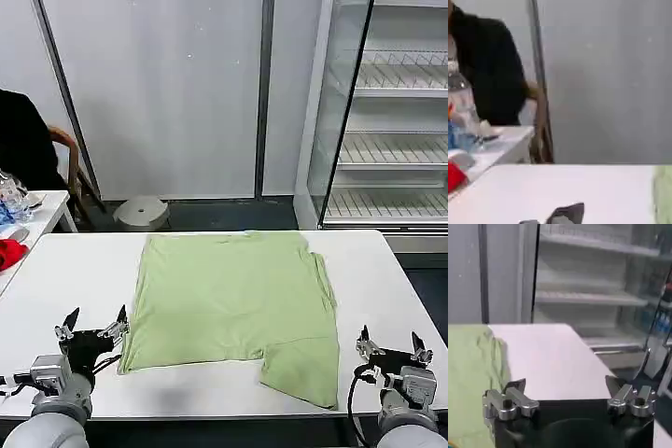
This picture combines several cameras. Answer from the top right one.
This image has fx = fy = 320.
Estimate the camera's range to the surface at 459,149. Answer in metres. approx. 0.879 metres
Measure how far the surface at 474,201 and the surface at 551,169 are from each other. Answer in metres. approx. 0.165 metres
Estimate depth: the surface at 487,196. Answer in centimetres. approx. 63.1 centimetres
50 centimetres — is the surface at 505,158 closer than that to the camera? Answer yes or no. no
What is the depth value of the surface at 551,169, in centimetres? approx. 70.7 centimetres
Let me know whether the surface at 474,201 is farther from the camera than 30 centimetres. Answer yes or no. yes
